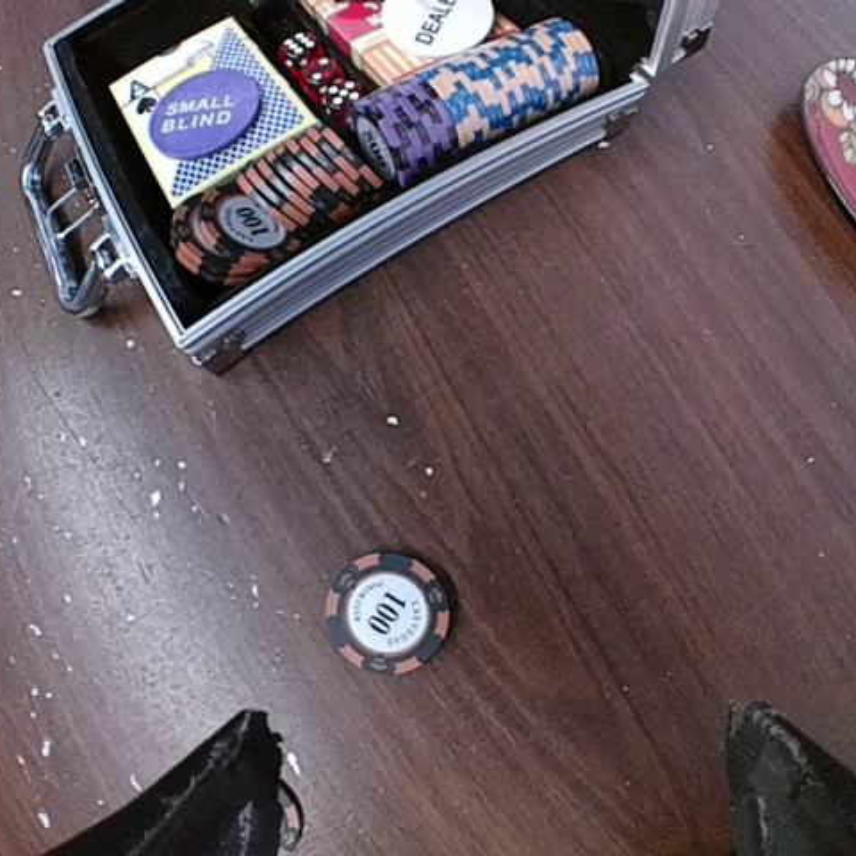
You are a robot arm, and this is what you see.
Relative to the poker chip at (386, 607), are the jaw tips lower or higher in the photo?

lower

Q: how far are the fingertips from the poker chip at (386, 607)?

roughly 4 inches

